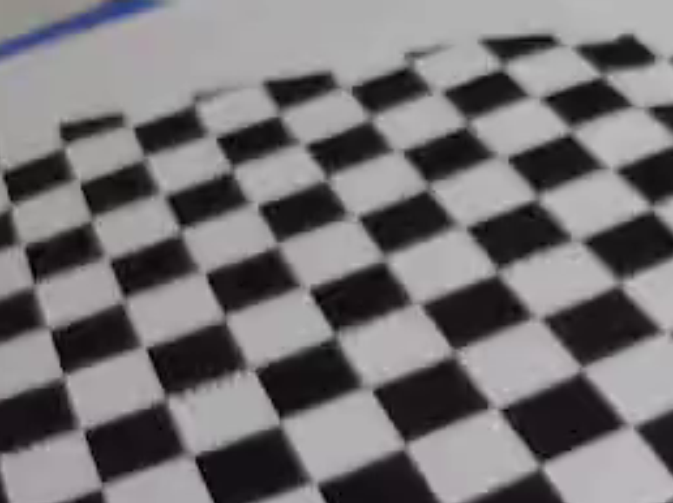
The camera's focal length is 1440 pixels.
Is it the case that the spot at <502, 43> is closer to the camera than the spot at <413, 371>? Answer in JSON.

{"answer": false}

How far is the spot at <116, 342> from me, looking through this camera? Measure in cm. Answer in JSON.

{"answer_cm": 33}

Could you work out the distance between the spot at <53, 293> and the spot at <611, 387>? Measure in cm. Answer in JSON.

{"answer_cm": 14}

